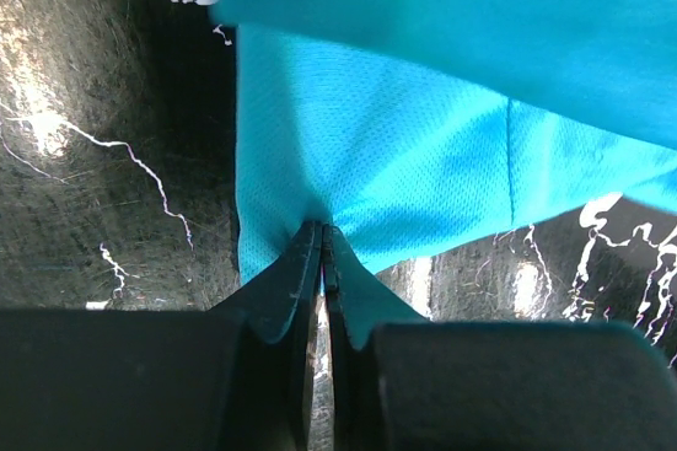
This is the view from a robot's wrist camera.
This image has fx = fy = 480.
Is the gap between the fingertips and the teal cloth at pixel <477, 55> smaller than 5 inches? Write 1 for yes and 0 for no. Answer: 1
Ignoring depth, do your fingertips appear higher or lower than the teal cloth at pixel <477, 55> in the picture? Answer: lower
